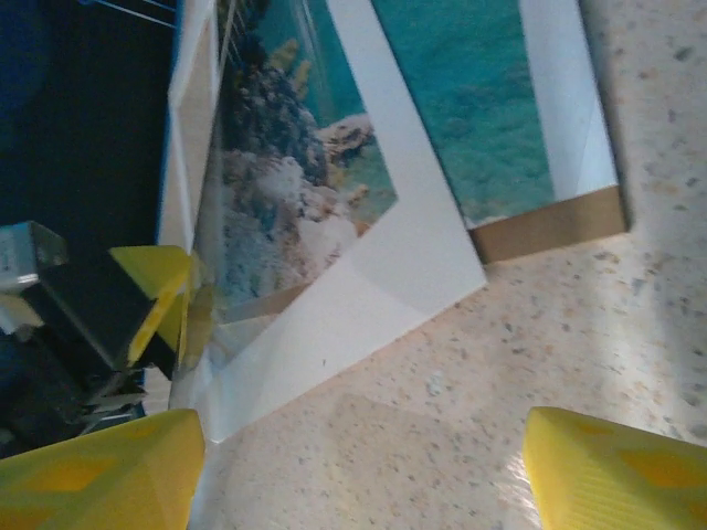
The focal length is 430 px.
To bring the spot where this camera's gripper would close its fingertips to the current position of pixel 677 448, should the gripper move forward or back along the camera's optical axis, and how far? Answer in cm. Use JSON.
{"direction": "back", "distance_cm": 2.3}

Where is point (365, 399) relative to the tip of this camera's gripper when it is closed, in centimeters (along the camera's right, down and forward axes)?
(0.3, 2.4, 10.4)

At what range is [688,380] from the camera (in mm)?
101

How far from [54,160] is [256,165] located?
1.186 feet

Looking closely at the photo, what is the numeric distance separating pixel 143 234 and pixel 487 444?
1.835 ft

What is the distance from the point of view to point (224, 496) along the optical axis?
1.081 feet

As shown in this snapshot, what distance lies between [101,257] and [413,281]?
0.15m

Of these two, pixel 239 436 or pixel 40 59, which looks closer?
pixel 239 436

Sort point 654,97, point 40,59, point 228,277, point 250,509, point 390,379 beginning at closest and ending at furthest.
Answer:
1. point 654,97
2. point 390,379
3. point 250,509
4. point 228,277
5. point 40,59

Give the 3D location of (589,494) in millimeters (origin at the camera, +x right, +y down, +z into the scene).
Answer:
(37, 36, 68)

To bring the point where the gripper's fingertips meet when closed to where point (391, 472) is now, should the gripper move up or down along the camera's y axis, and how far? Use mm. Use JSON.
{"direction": "down", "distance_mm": 51}

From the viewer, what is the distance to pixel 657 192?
0.11 m

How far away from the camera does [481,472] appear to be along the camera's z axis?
146mm

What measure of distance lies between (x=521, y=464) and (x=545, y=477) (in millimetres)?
56

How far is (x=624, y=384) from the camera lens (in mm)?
111

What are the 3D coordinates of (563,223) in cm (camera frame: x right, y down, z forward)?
(6.0, -1.3, 12.3)

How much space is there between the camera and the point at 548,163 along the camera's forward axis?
0.419ft

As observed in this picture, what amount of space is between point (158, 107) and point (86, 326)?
0.44m

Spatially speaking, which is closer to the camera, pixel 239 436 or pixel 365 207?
pixel 365 207

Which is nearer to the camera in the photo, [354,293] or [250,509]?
[354,293]

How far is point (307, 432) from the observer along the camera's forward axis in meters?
0.24

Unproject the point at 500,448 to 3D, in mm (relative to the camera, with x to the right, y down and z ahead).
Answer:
(48, 59, 140)

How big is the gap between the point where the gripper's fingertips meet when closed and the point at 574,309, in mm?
71

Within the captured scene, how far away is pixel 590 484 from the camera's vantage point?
68 millimetres

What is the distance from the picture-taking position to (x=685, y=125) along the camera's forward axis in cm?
10.2

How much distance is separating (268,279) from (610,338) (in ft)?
0.66

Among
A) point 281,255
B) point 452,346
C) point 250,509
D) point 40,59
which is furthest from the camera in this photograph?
point 40,59
